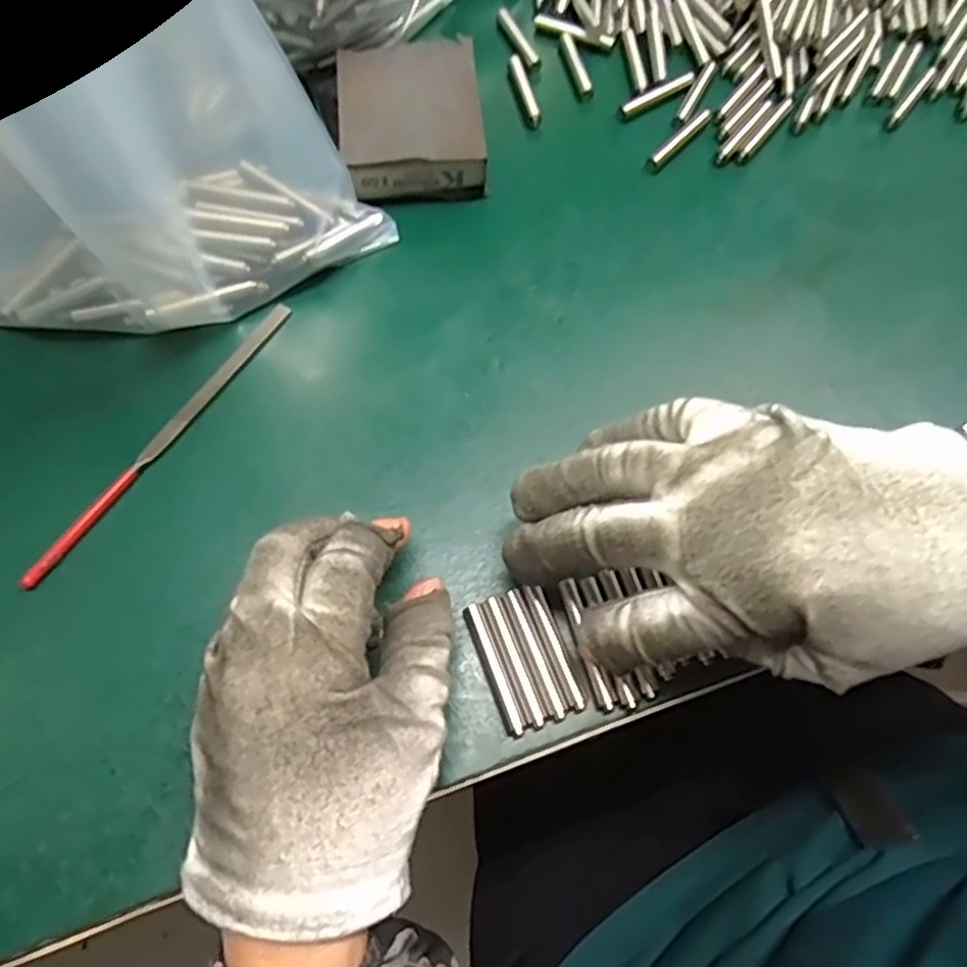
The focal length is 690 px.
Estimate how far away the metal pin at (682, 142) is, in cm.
35.5
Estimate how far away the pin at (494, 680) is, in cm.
25.0
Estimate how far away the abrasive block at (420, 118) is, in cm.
34.9
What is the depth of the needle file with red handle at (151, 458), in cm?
29.4
